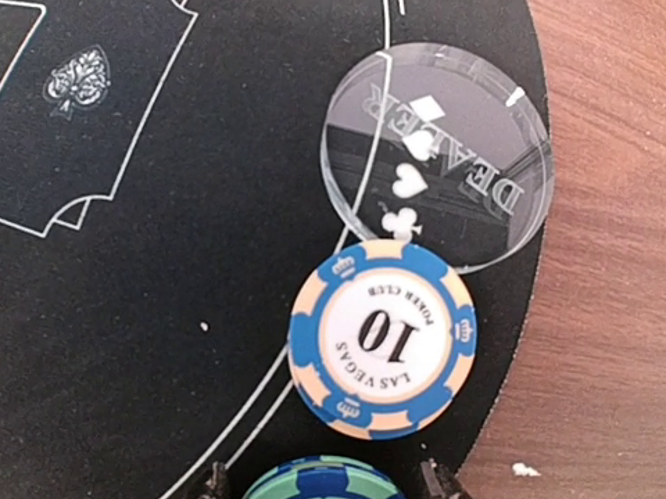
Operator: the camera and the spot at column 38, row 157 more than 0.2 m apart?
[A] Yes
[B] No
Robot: [B] No
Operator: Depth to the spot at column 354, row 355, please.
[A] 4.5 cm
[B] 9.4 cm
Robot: [B] 9.4 cm
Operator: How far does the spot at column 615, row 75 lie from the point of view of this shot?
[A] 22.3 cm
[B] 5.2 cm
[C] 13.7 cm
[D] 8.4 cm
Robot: [C] 13.7 cm
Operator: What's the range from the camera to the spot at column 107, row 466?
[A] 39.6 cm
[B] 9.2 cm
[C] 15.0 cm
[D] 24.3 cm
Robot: [B] 9.2 cm
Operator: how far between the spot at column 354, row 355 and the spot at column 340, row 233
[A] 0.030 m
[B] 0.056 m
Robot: [A] 0.030 m
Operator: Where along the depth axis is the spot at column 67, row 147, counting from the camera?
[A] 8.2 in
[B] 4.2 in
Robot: [B] 4.2 in
